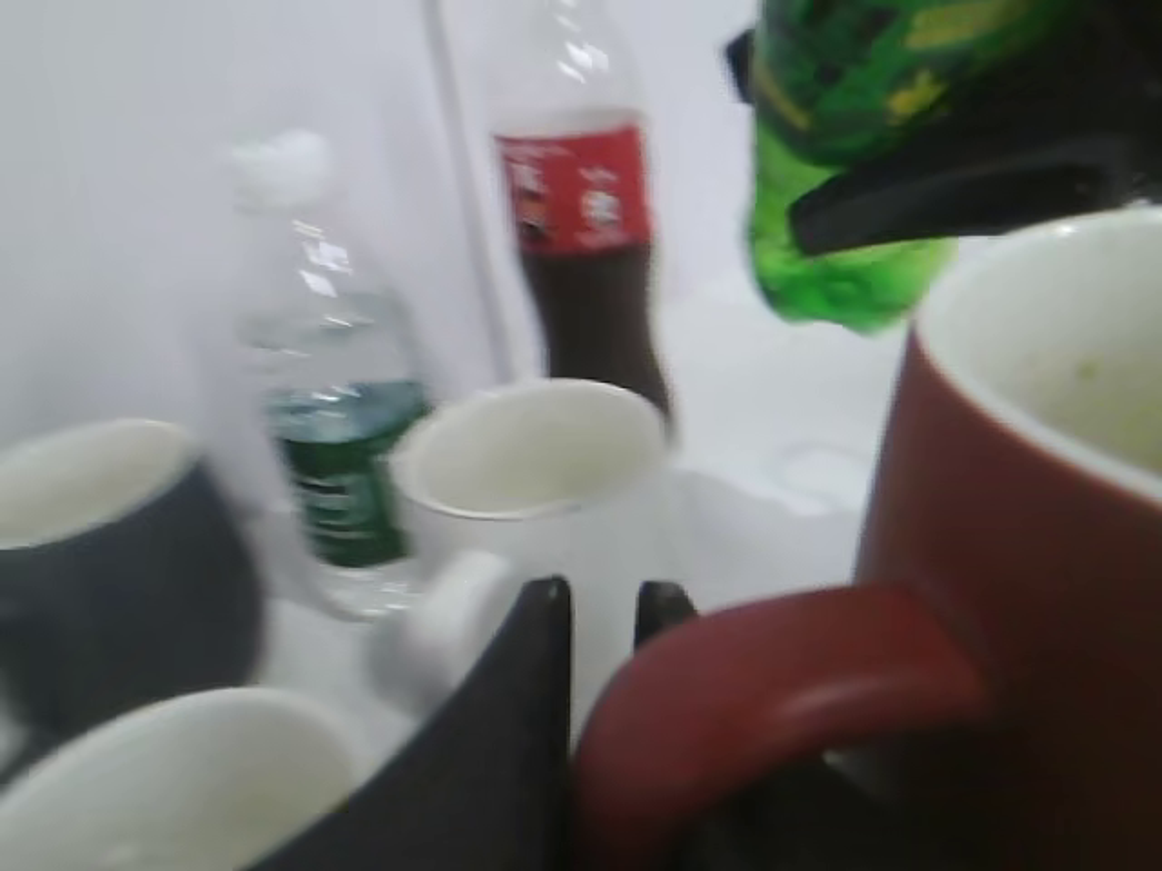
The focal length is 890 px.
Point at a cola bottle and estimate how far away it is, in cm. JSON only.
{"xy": [567, 104], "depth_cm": 35.2}
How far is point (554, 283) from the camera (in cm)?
36.2
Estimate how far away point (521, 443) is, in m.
0.308
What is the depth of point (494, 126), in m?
0.359
